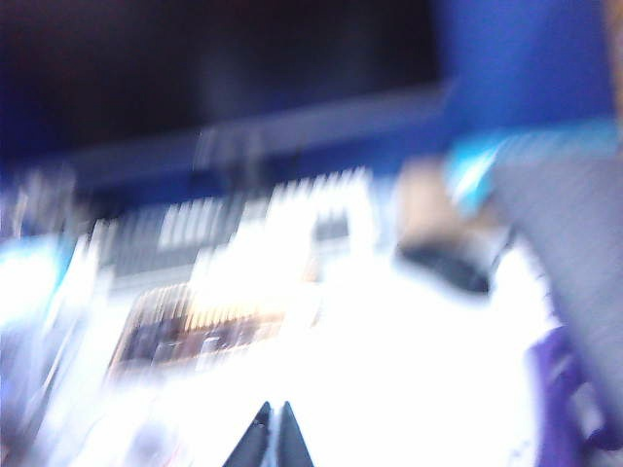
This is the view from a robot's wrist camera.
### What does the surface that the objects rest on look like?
It is a bright white surface, like a tabletop.

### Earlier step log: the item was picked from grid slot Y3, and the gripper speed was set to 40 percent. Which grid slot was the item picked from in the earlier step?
Slot Y3

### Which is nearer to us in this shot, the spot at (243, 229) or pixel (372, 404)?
Pixel (372, 404)

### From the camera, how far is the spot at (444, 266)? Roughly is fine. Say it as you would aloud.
Forty-eight centimetres

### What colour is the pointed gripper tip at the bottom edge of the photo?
The gripper tip is dark grey to black.

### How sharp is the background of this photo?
Very blurry and out of focus.

